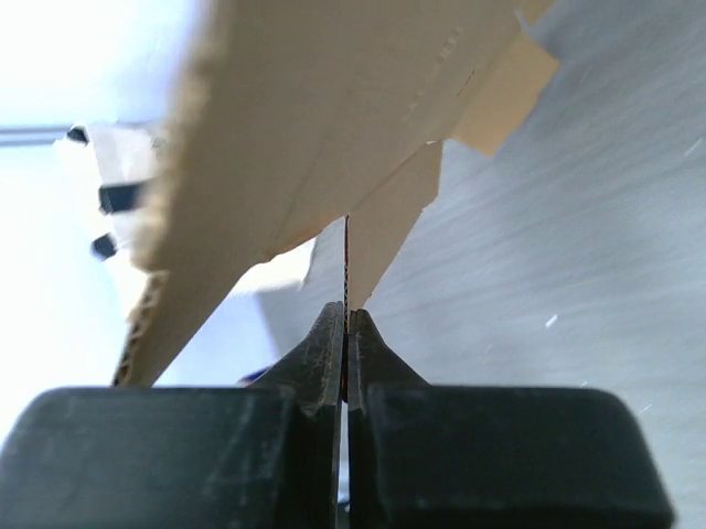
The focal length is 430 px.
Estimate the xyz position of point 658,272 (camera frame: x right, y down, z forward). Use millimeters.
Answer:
(224, 6, 316)

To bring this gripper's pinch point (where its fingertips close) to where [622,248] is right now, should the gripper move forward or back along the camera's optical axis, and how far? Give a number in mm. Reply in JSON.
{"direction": "forward", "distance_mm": 181}

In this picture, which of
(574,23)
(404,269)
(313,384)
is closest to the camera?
(313,384)

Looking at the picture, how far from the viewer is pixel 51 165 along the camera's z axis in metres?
0.765

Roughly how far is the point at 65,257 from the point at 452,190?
26.68 inches

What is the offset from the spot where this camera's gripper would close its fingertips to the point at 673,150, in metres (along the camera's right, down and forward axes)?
(0.221, -0.096, 0.143)

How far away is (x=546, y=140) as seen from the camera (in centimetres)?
35.5

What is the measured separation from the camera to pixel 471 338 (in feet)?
1.523

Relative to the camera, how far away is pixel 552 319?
0.388m

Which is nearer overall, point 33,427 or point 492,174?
point 33,427

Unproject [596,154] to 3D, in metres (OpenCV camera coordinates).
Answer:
(0.186, -0.084, 0.329)

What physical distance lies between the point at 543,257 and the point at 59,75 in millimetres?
736

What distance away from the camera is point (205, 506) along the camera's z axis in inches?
1.15

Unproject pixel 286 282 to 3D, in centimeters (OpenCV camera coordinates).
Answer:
(-10.7, 2.9, 68.0)

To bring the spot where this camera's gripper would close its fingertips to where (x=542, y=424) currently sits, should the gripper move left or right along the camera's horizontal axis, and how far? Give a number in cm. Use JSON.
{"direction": "right", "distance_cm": 1.7}

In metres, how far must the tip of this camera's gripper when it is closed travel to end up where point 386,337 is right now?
0.434

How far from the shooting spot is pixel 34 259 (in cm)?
71.7

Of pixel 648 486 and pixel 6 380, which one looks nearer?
pixel 648 486

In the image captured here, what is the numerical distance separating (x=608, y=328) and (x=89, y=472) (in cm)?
39.6

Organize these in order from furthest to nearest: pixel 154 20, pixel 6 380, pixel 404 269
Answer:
pixel 6 380, pixel 154 20, pixel 404 269

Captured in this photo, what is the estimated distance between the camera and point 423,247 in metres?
0.486

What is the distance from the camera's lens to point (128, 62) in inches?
26.74

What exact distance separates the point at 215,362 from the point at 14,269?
367 mm

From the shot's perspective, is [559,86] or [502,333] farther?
[502,333]

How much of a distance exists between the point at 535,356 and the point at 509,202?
0.149m

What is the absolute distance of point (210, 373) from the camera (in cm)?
83.0

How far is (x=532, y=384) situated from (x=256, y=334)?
59.8 cm
